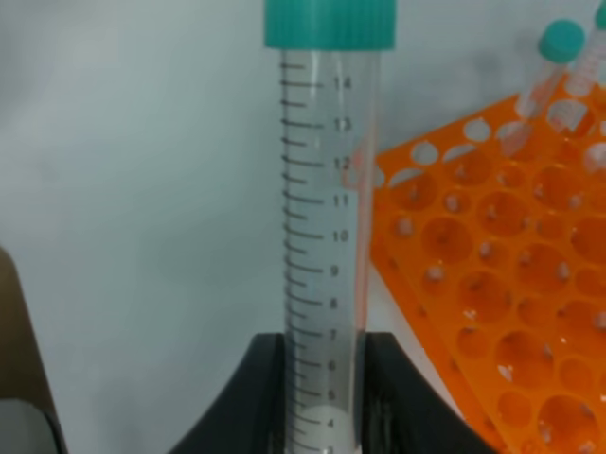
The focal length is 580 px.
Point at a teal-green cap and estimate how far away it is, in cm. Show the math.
Location: (562, 42)
Opposite edges: (544, 32), (580, 50)
Size in the image = sqrt((580 - 544)^2 + (50 - 32)^2) = 40 px
Actual size: about 2.0 cm
Distance from the camera = focal length * actual size / size in the image = 580 * 2.0 / 40 = 29.0 cm
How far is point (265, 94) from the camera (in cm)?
43.4
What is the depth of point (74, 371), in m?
0.352
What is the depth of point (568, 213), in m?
0.330
